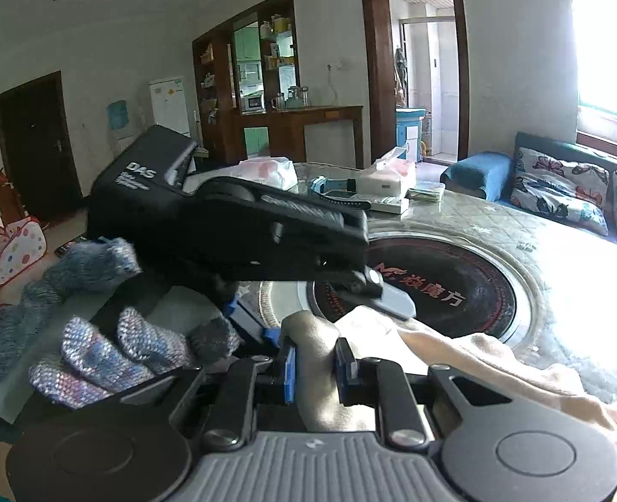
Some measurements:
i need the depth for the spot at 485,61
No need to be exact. 160 centimeters.
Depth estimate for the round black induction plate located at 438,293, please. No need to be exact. 32 centimeters.
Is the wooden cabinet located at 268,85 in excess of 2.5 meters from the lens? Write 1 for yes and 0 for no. 1
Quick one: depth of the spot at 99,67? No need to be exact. 311 centimeters.
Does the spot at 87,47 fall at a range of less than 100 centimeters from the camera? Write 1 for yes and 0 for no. 0
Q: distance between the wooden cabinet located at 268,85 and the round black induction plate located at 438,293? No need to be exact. 364 centimeters.
